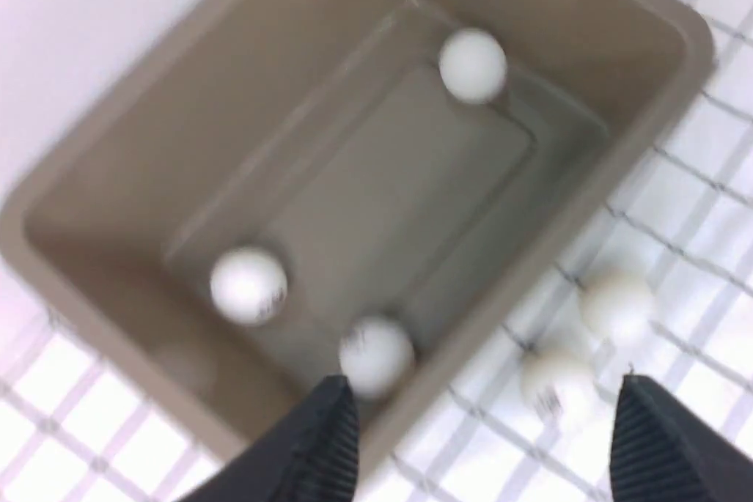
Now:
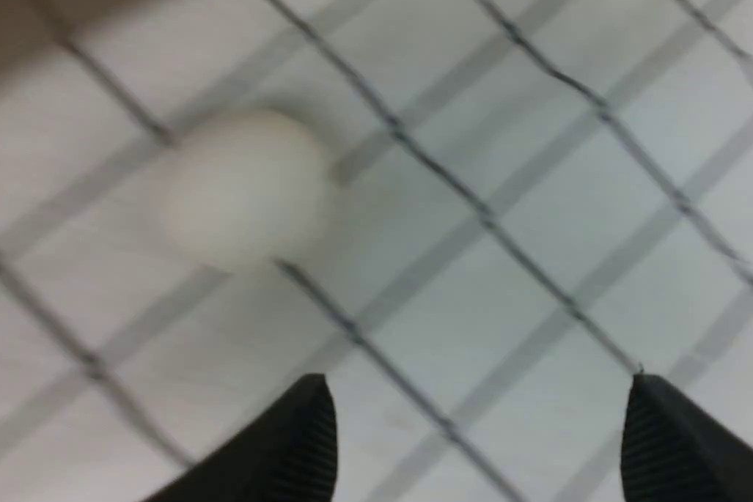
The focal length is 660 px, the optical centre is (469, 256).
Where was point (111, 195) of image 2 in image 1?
[555, 309]
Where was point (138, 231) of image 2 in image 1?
[571, 323]
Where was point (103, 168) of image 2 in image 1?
[548, 298]
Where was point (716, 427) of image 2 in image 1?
on the gripper
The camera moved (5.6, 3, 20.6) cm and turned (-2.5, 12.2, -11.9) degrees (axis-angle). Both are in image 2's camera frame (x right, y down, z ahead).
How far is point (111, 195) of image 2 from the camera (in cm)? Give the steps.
In image 1: (555, 309)
Lens distortion: small
Without the rotation = (555, 309) rotated by (2.5, -12.2, 11.9) degrees = (405, 282)
Parallax in x = 405 − 111 = 294 px
Pixels from centre = 405 − 469 = -64 px
Depth = (focal length × move right − pixels from centre × move ahead) ÷ parallax = (660 × 5.6 − (-64) × 20.6) ÷ 294 = (3696 − (-1318.4)) ÷ 294 = 5014.4 ÷ 294 = 17.1 cm
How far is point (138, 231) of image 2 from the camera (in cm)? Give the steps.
In image 1: (571, 323)
Lens distortion: small
Without the rotation = (571, 323) rotated by (2.5, -12.2, 11.9) degrees = (418, 299)
Parallax in x = 418 − 138 = 280 px
Pixels from centre = 418 − 469 = -51 px
Depth = (focal length × move right − pixels from centre × move ahead) ÷ parallax = (660 × 5.6 − (-51) × 20.6) ÷ 280 = (3696 − (-1050.6)) ÷ 280 = 4746.6 ÷ 280 = 17.0 cm
